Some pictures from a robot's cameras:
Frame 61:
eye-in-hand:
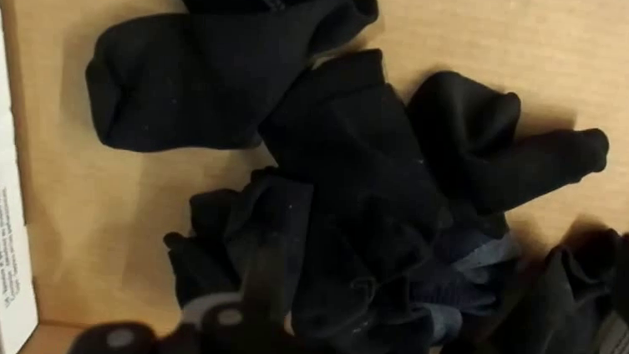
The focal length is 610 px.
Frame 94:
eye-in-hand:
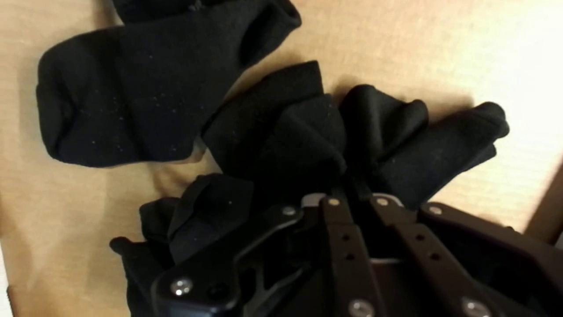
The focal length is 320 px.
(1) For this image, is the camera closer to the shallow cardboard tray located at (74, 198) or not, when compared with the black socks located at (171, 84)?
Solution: no
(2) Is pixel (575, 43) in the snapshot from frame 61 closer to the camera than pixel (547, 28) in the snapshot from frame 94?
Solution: no
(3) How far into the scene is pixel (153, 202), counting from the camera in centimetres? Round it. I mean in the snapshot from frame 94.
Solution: 21
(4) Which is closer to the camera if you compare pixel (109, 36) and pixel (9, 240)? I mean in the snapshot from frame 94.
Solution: pixel (109, 36)
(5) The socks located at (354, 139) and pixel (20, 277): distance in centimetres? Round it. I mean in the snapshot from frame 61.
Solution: 22
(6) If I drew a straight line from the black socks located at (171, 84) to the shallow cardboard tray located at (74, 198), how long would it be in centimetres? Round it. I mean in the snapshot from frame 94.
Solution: 11
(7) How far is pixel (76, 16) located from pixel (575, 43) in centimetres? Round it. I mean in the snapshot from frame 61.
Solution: 25
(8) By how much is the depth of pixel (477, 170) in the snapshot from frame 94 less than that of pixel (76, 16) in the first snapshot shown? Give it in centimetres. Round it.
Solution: 9
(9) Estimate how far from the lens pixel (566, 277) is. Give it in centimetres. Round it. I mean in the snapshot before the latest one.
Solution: 34
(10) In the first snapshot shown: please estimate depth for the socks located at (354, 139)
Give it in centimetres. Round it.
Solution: 30
